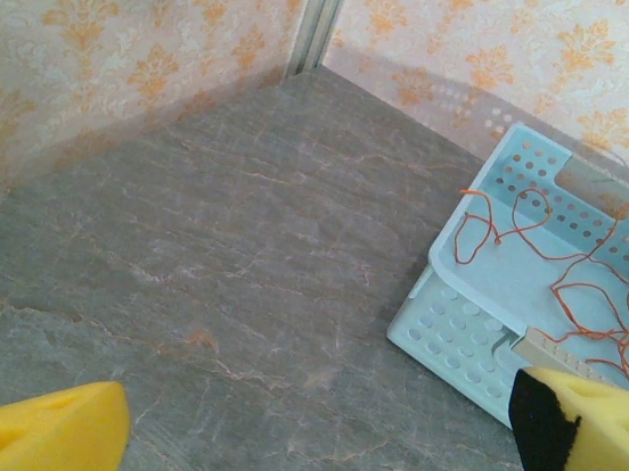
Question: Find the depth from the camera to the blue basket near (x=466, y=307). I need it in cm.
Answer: 25.5 centimeters

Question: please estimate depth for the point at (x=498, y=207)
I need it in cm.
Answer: 48.3 centimeters

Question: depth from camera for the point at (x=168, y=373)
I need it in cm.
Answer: 24.8 centimeters

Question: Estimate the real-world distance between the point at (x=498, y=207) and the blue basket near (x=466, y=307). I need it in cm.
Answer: 26.4 centimeters

